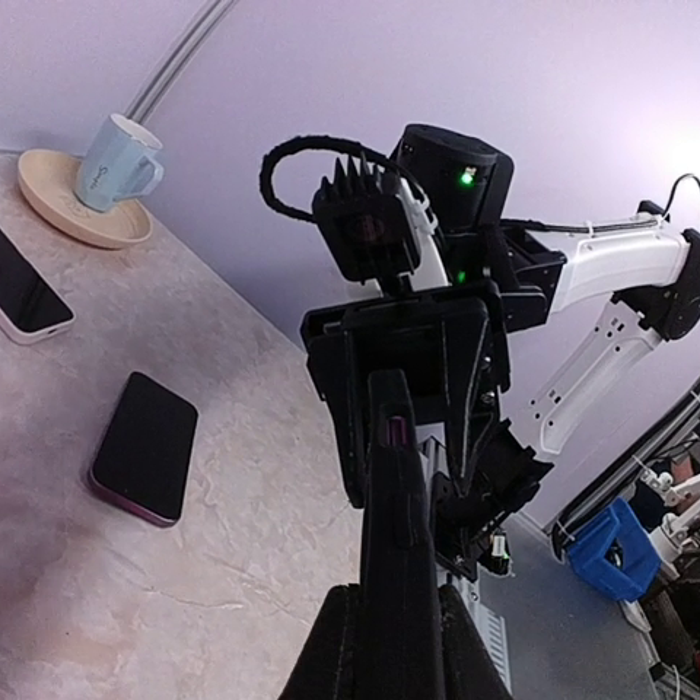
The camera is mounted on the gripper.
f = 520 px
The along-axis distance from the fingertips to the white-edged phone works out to 0.273m.
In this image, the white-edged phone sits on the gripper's left.
